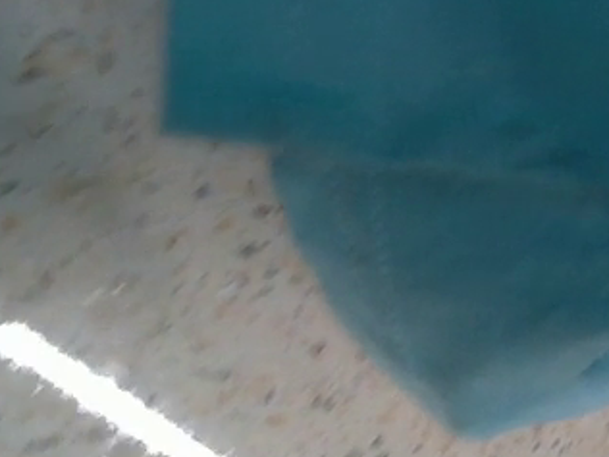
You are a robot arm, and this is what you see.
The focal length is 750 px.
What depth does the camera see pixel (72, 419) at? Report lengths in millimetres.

150

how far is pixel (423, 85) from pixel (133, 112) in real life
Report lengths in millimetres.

61

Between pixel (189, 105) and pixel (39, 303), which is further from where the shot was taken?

pixel (39, 303)

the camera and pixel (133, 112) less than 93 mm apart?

no

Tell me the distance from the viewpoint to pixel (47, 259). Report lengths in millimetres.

140

